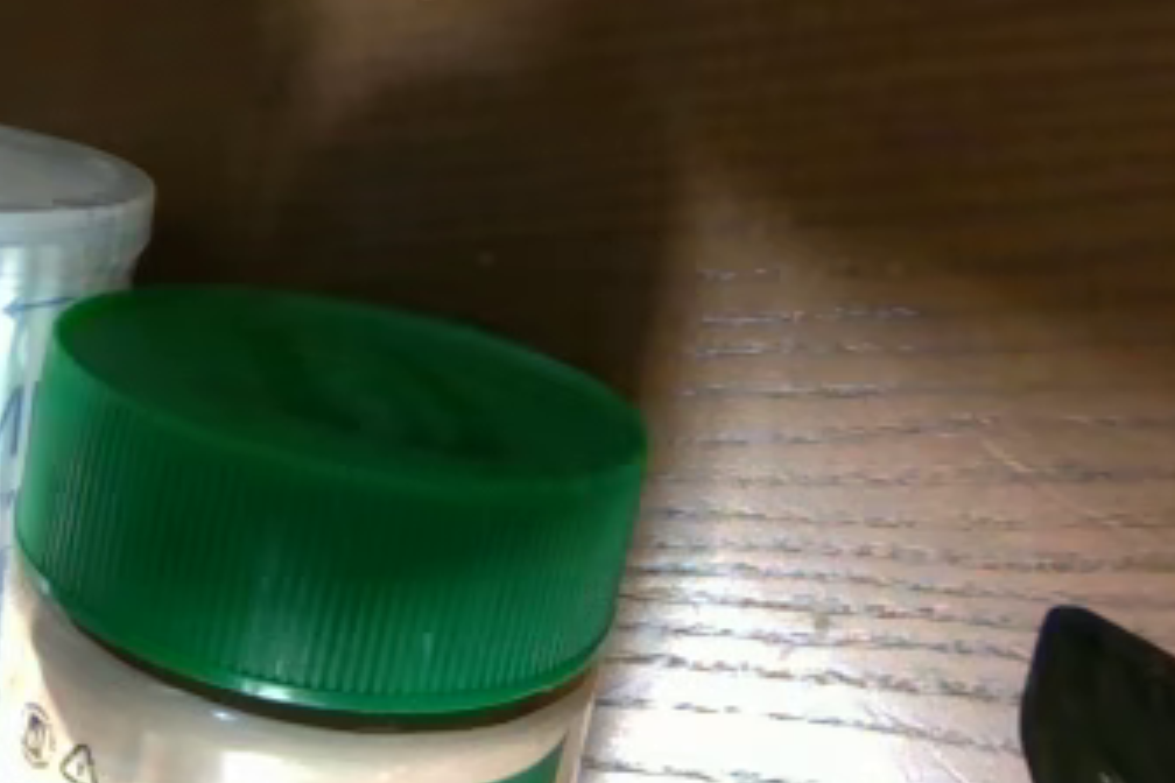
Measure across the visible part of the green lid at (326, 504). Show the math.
Real size ≈ 5.9 cm
Edges: (30, 450), (625, 559)
Size in pixels = √((625 - 30)² + (559 - 450)²) = 605 px
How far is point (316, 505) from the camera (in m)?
0.096
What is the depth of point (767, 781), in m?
0.151
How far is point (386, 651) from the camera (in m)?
0.098
